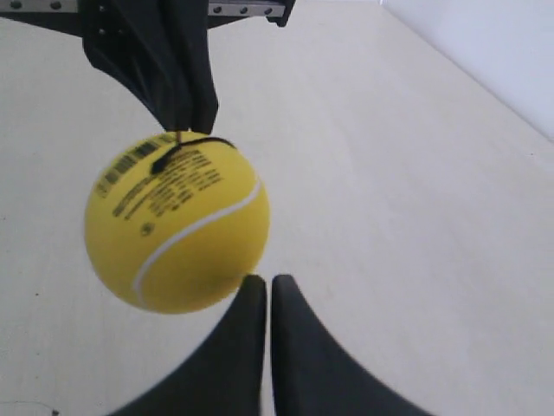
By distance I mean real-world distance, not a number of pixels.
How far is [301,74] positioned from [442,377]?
0.412m

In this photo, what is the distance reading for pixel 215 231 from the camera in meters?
0.110

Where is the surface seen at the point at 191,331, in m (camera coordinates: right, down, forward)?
(-0.051, 0.087, 0.261)

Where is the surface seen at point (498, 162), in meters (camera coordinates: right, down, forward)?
(0.229, -0.027, 0.444)

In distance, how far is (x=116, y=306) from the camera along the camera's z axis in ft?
0.888

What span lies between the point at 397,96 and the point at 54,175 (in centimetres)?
40.0

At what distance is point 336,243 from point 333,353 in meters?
0.254

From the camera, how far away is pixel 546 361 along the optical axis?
268 mm

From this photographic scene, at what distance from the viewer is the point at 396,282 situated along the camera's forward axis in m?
0.306

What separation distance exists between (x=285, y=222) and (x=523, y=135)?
0.326 metres

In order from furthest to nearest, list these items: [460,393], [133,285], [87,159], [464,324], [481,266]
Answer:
[87,159], [481,266], [464,324], [460,393], [133,285]

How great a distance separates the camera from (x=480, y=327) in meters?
0.284

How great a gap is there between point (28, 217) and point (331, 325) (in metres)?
0.235

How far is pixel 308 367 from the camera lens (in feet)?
0.238

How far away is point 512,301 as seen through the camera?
303 mm

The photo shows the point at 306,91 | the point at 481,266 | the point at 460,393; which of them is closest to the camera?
the point at 460,393

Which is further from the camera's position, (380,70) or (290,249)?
(380,70)

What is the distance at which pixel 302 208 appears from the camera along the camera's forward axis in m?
0.358

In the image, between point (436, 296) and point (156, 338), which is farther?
point (436, 296)

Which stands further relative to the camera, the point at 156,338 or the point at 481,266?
the point at 481,266

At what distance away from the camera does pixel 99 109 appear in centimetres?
44.9

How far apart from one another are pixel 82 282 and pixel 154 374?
0.084 m

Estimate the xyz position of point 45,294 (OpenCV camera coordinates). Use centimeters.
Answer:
(-14.6, 6.7, 27.3)
